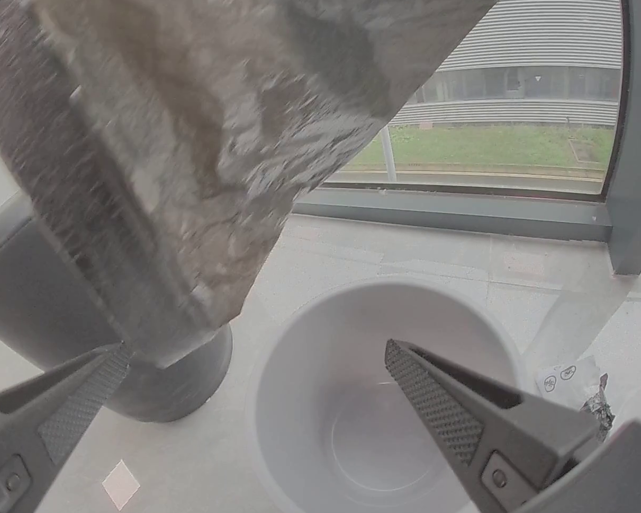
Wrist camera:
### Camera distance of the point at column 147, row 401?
0.349 m

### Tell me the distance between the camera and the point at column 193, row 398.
0.412 m

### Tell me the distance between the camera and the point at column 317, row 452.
0.295 m

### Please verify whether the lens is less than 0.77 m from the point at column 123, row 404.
yes

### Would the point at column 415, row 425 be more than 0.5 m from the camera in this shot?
no

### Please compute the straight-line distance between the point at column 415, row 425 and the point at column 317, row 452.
0.149 m

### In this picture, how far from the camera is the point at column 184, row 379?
0.376 m

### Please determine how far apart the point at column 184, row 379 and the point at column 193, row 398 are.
0.063 m

